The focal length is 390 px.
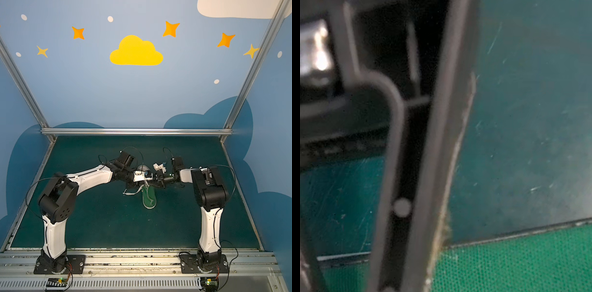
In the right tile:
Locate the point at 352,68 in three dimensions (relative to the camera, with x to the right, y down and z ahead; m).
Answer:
(-0.014, -0.010, 0.057)

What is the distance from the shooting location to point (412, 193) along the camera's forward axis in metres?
0.066

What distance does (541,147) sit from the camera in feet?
0.571

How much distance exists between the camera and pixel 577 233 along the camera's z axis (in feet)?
0.418

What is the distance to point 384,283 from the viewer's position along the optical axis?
0.222 feet

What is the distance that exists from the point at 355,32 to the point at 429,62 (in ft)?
0.039

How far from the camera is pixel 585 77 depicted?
0.186 meters

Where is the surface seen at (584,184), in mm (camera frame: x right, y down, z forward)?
(52, 16, 168)

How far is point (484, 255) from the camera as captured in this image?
0.125m

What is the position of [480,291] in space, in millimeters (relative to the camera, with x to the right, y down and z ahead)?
(10, 42, 120)

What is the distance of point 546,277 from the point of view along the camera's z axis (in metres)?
0.122

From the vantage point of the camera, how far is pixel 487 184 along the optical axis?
0.550 ft

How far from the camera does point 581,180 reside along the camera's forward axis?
16.9 centimetres
